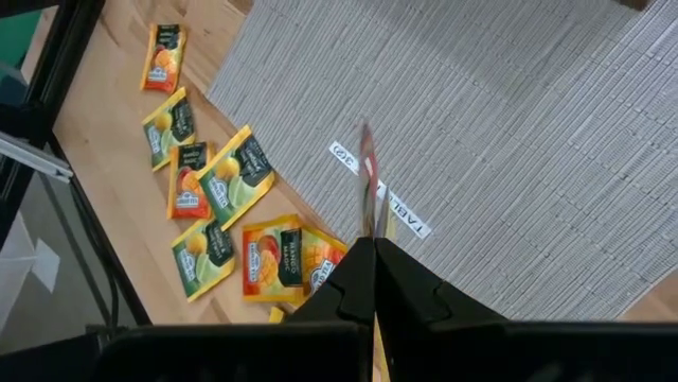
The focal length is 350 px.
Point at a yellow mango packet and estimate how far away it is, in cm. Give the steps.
Location: (163, 54)
Edge pixels: (158, 89), (169, 24)
Size in pixels = √((169 − 158)² + (89 − 24)²) = 66 px
Real size ≈ 7.4 cm
Distance = focal length × real size / size in pixels = 350 × 7.4 / 66 = 39.2 cm
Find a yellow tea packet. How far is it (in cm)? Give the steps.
Location: (271, 238)
Edge pixels: (272, 221), (272, 300)
Size in pixels = 300 − 221 = 79 px
Real size ≈ 6.5 cm
Distance = focal length × real size / size in pixels = 350 × 6.5 / 79 = 28.8 cm
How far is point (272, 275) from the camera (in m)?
0.279
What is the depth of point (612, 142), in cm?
18.0
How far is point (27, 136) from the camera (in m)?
0.515
